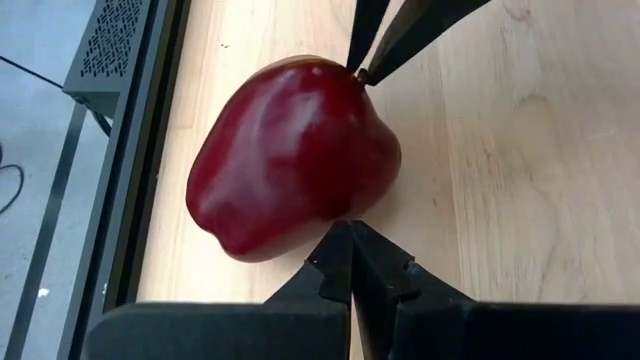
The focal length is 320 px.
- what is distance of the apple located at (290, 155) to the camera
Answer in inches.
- about 4.2 in
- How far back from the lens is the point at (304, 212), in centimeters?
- about 11.3 cm
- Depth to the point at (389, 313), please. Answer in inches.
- about 2.6 in
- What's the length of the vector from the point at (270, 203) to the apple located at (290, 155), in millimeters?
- about 18 mm
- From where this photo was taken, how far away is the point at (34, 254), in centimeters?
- about 121.5 cm
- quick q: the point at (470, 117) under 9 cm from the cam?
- no
